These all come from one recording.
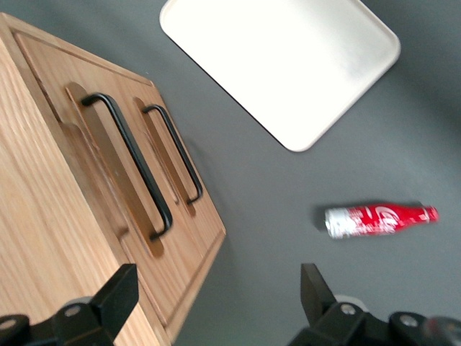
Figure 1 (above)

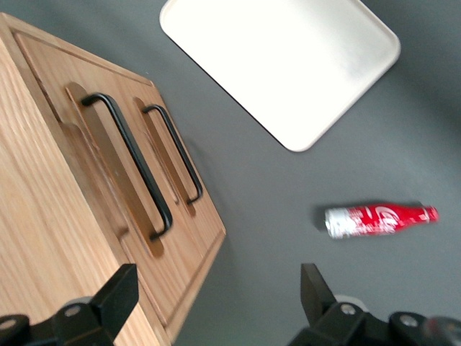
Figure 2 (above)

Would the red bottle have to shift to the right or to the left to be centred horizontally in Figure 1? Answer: left
